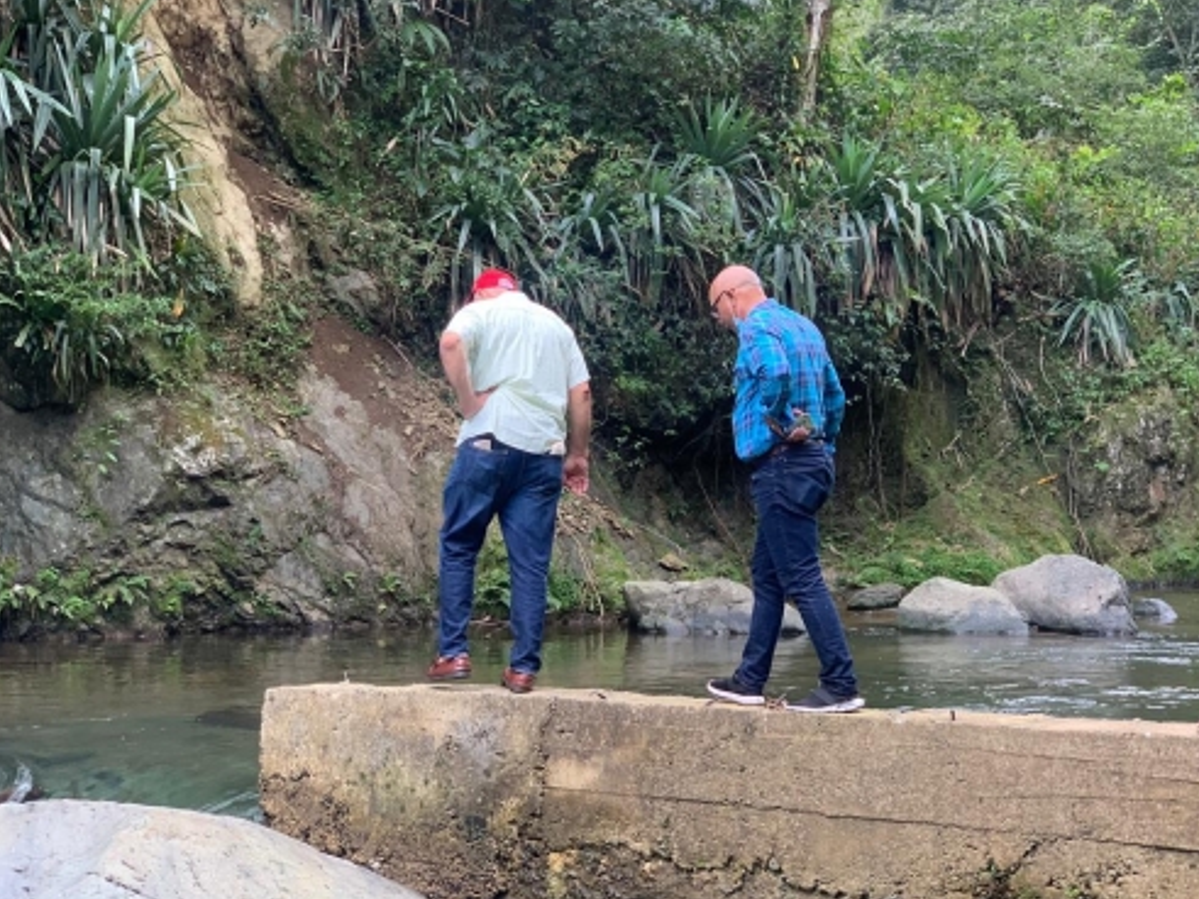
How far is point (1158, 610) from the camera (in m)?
11.180
